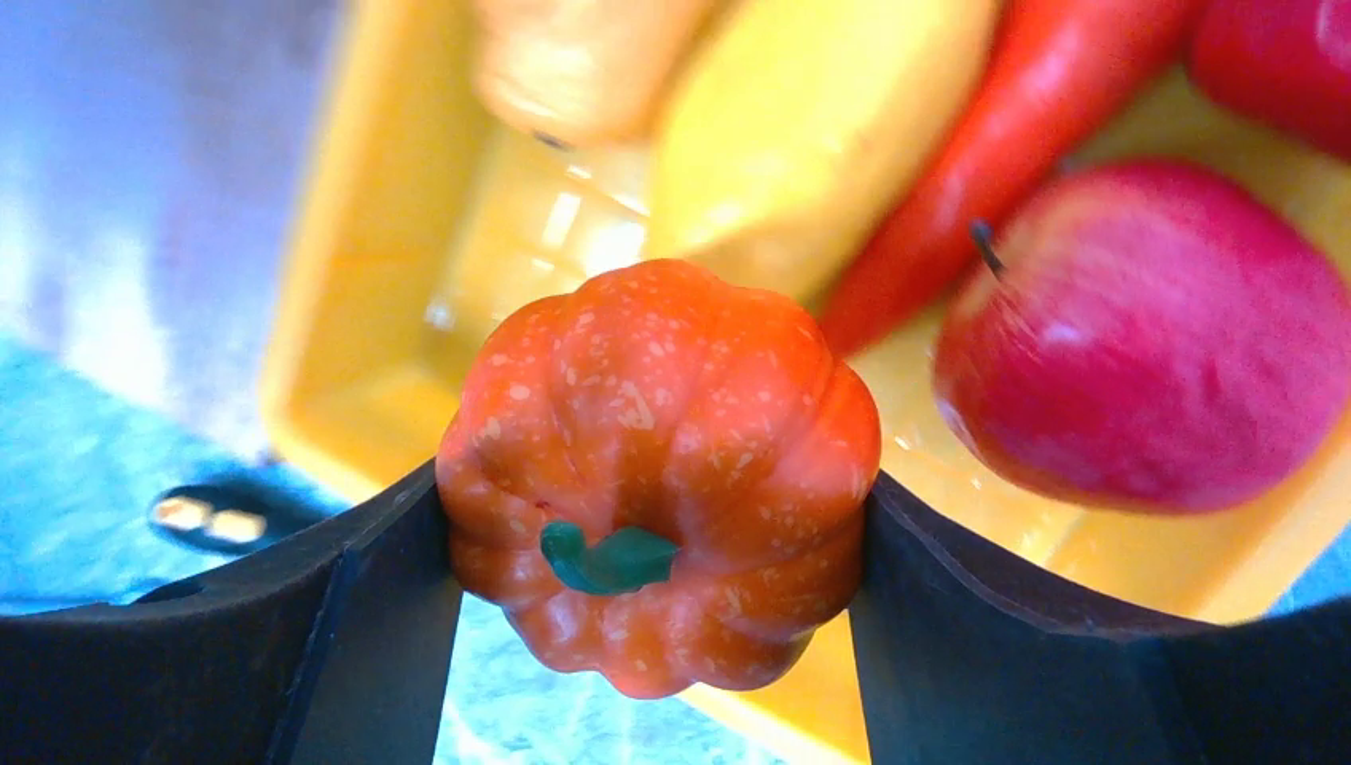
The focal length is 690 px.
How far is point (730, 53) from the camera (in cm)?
15.2
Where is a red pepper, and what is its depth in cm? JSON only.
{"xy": [1080, 54], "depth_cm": 14.5}
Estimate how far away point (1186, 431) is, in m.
0.130
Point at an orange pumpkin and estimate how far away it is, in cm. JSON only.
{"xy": [658, 458], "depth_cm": 9.9}
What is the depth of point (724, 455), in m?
0.098
